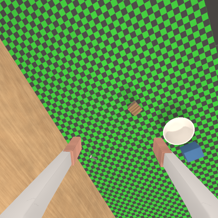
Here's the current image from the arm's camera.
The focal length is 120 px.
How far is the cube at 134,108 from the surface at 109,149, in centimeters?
17.3 centimeters
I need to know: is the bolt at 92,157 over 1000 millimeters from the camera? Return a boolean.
false
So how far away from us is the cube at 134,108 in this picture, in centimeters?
33.7 centimeters
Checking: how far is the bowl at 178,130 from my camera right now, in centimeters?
36.8 centimeters
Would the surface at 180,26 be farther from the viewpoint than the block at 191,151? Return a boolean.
false
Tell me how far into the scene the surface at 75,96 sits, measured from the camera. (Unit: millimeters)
374 millimeters
